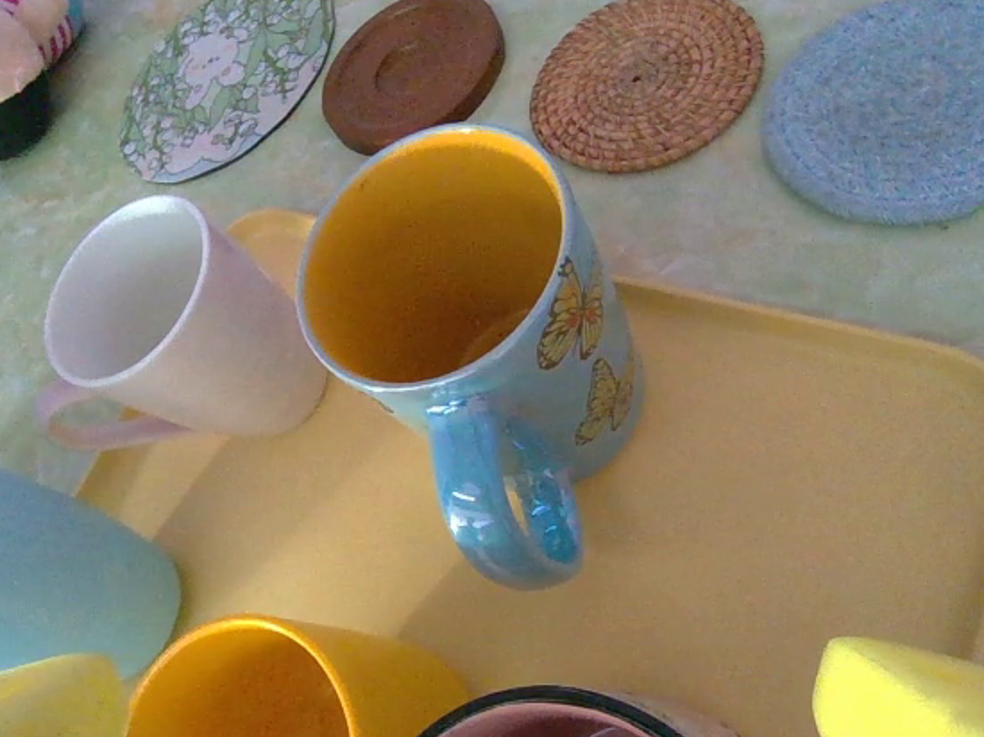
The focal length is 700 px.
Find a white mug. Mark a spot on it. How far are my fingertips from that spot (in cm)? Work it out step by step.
Where the fingertips would meet: at (468, 680), depth ≈ 9.3 cm
White mug: at (219, 321), depth ≈ 25.6 cm
Ahead = object depth - fingertip depth = 25.6 - 9.3 = 16.3 cm
Right of the fingertips ≈ -8.9 cm
Down from the fingertips ≈ -6.8 cm
Distance = √(ahead² + right² + down²) = √(16.3² + (-8.9)² + (-6.8)²) = 19.8 cm
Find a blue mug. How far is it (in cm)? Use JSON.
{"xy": [457, 297], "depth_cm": 27.6}
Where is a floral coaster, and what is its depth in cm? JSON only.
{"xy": [238, 65], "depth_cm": 47.0}
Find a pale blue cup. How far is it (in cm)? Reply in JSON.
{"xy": [4, 575], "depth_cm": 23.7}
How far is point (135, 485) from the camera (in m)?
0.366
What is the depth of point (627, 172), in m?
0.317
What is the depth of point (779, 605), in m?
0.228
